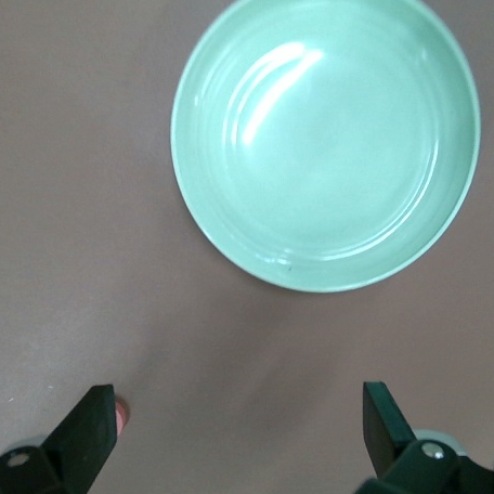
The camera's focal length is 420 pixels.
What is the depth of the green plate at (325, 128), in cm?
26.7
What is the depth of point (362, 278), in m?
0.284
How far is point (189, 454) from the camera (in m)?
0.323
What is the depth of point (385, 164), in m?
0.291
